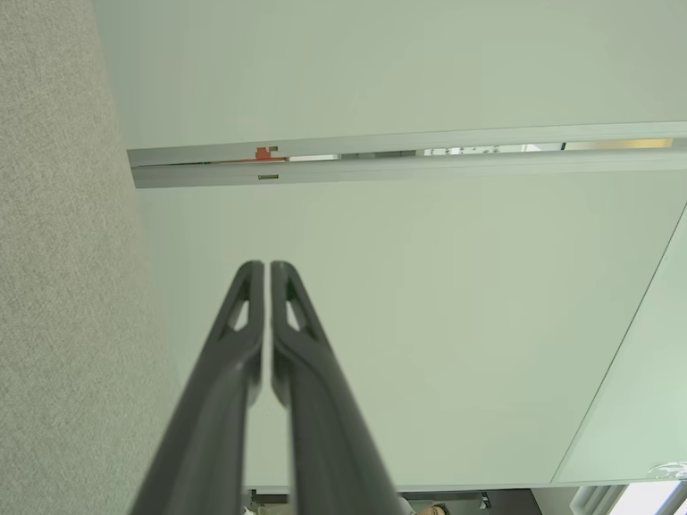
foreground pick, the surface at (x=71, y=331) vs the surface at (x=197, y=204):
surface at (x=71, y=331)
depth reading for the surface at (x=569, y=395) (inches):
45
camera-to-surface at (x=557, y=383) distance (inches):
44
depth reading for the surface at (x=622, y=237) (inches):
36
